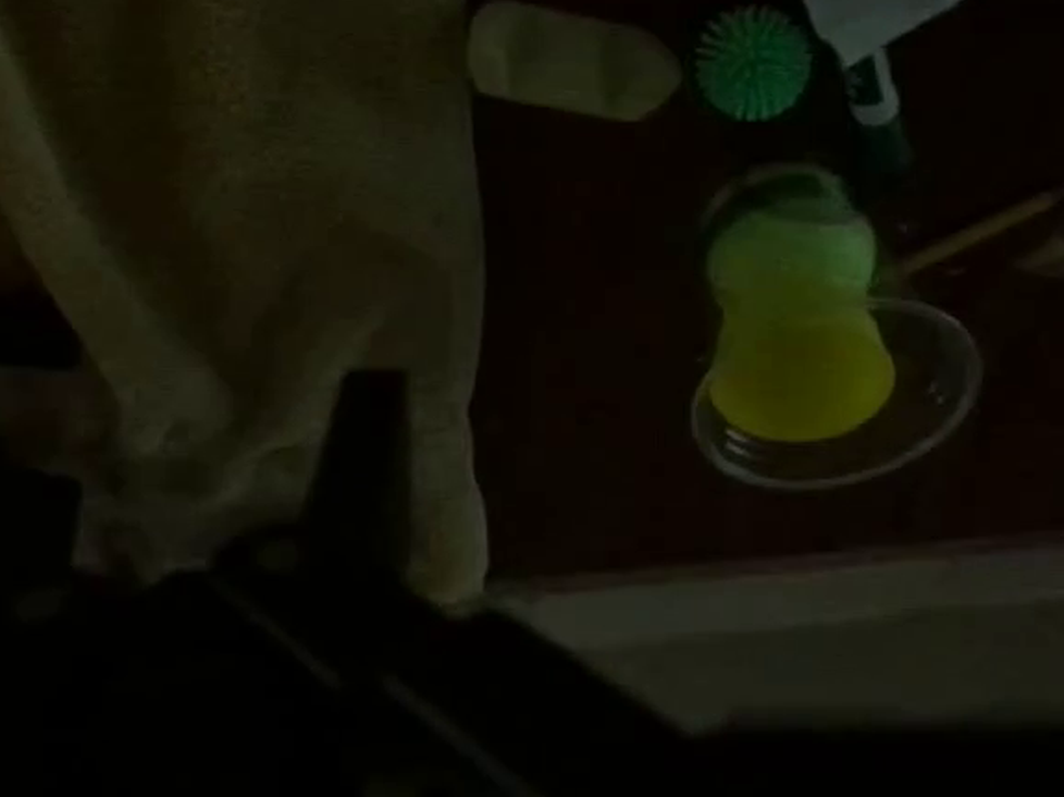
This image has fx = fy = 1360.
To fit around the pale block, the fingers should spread 0.033 metres.
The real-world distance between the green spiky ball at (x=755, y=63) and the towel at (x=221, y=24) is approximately 0.174 metres.
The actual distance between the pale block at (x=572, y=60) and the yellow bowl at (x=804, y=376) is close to 0.131 metres.
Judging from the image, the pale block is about 0.075 metres long.
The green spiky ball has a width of 0.039 metres.
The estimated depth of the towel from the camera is 0.433 metres.
